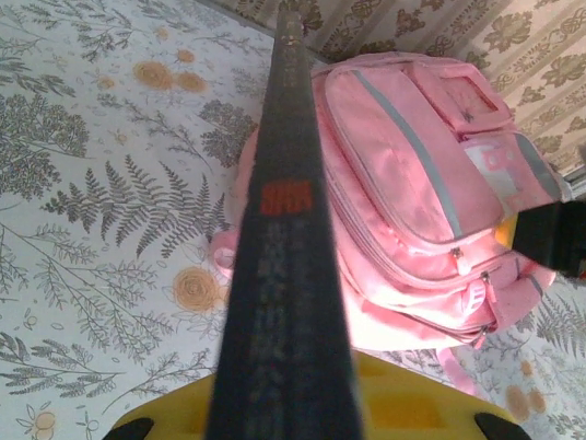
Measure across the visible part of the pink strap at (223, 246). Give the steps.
Actual size ≈ 3.9 cm
Edges: (219, 270), (226, 231)
Size in pixels = √((226 - 219)² + (270 - 231)²) = 40 px
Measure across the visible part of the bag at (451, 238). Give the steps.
Actual size ≈ 35.0 cm
Edges: (425, 55), (466, 342)
Size in pixels = √((466 - 425)² + (342 - 55)²) = 290 px
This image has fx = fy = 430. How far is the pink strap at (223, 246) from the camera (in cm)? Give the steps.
Distance from the camera = focal length × actual size / size in pixels = 430 × 3.9 / 40 = 41.9 cm
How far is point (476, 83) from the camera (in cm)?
58.4
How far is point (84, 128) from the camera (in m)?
0.385
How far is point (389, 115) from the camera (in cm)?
42.2
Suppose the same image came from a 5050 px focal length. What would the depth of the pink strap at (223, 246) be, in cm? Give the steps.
Distance from the camera = focal length × actual size / size in pixels = 5050 × 3.9 / 40 = 492.4 cm
